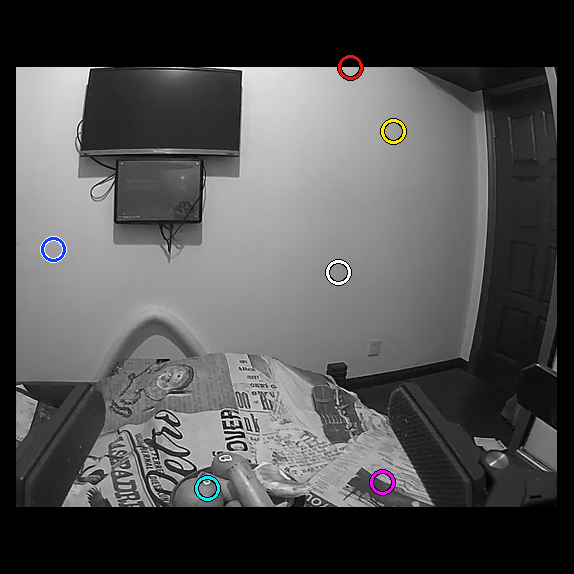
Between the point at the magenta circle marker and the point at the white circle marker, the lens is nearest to the point at the magenta circle marker.
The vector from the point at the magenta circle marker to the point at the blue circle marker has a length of 1.57m.
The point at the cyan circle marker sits 0.39m from the camera.
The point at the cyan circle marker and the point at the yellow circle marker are 1.98m apart.
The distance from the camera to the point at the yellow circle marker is 1.81m.
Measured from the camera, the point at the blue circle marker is 1.32m away.
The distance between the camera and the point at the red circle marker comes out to 1.65m.
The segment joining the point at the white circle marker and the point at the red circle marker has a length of 1.18m.
